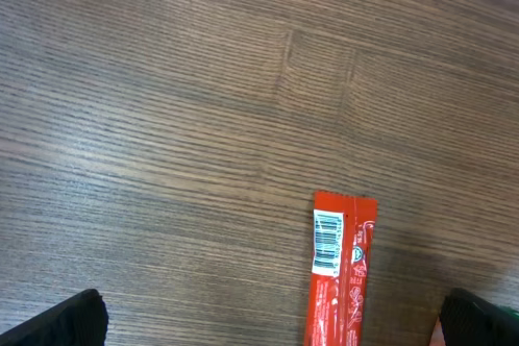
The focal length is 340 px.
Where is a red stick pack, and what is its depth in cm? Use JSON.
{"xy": [345, 214], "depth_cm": 17.8}
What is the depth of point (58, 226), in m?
0.16
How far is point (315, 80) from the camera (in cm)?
17.9
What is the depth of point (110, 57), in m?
0.16
